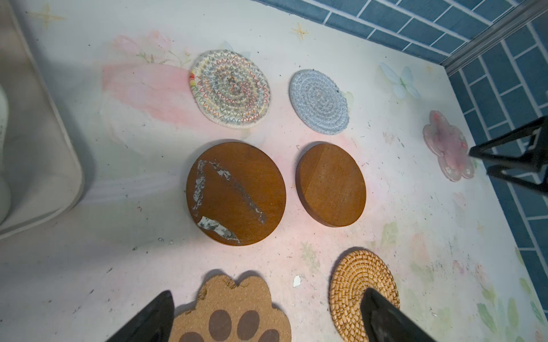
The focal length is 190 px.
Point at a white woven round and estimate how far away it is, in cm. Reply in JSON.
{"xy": [229, 83], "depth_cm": 24.7}
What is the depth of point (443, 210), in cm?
35.5
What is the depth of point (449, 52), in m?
0.532
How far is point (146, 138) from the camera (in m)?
0.194
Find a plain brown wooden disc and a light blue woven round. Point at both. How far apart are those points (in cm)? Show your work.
Plain brown wooden disc: at (235, 182), depth ≈ 21.0 cm
Light blue woven round: at (318, 101), depth ≈ 29.9 cm
Offset in the image plane ≈ 16.6 cm
Depth offset = 29.9 - 21.0 = 8.9 cm
Total distance = sqrt(offset in the image plane^2 + depth offset^2) = sqrt(16.6^2 + 8.9^2) = 18.8 cm
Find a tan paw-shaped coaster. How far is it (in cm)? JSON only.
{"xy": [233, 314], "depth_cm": 18.1}
